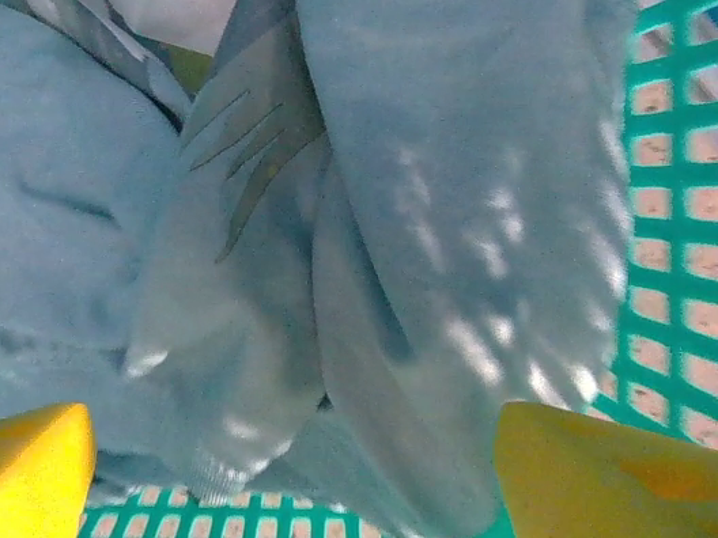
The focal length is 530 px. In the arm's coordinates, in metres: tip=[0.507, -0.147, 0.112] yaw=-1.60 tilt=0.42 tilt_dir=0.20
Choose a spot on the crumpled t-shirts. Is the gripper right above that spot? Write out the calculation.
Crumpled t-shirts: at (256, 239)
Spot straight below the gripper: (305, 370)
Offset right in the image ≈ -0.011 m
Offset up in the image ≈ 0.032 m
Image right, in the arm's axes = (cos(yaw), sin(yaw)) = (cos(-1.60), sin(-1.60)) = (-0.029, -1.000)
Image up, in the arm's axes = (-sin(yaw), cos(yaw)) = (1.000, -0.029)
Move = offset right * image right + offset up * image up = -0.011 * (-0.029, -1.000) + 0.032 * (1.000, -0.029) = (0.032, 0.010) m
New position = tip + move = (0.507, -0.147) + (0.032, 0.010) = (0.539, -0.137) m
Distance to move = sqrt(0.032^2 + 0.010^2) = 0.034 m
Lined up (within 0.02 m)? 0.034 >= 0.02, so no
